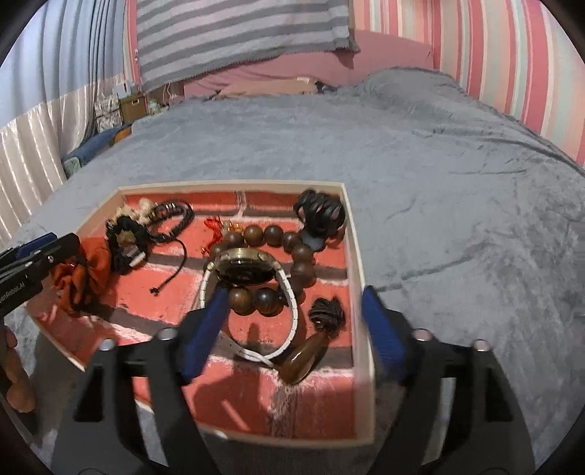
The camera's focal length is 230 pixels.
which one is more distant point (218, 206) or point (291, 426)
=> point (218, 206)
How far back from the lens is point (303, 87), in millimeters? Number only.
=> 1264
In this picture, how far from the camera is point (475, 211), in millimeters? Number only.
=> 238
